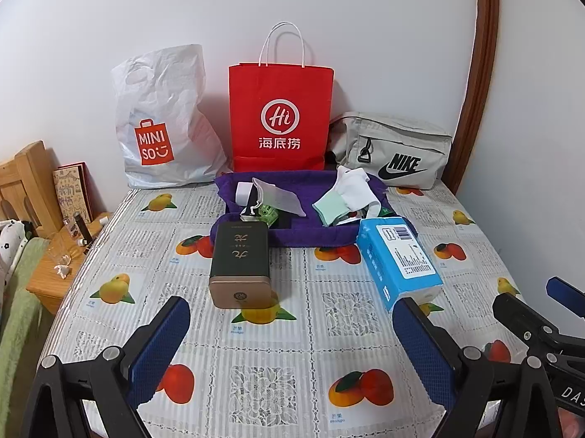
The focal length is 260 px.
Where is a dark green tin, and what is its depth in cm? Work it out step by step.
Pixel: (239, 263)
Edges: (211, 267), (268, 263)
Apparent size = √((268 - 211)² + (267 - 263)²) = 57 px
Actual size ≈ 7.7 cm
Depth = focal length · actual size / apparent size = 260 · 7.7 / 57 = 35.1 cm
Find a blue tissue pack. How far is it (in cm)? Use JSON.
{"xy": [400, 261], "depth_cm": 35.8}
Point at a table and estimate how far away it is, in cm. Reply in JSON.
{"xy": [262, 387], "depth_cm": 26.2}
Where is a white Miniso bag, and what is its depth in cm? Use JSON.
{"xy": [158, 122], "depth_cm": 43.2}
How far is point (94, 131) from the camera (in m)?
0.585
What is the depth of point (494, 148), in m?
0.579
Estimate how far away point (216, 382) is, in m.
0.259
